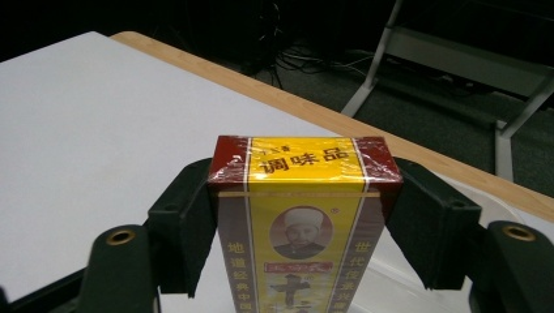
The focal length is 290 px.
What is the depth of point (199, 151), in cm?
34.1
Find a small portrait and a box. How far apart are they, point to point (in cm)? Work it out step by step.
Small portrait: at (302, 227), depth ≈ 8.6 cm
Box: at (305, 191), depth ≈ 7.6 cm
Difference in the image plane ≈ 1.2 cm
Depth difference = 8.6 − 7.6 = 1.0 cm
Distance = √(difference in the image plane² + depth difference²) = √(1.2² + 1.0²) = 1.6 cm
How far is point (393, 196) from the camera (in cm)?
7.9
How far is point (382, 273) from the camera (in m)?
0.262
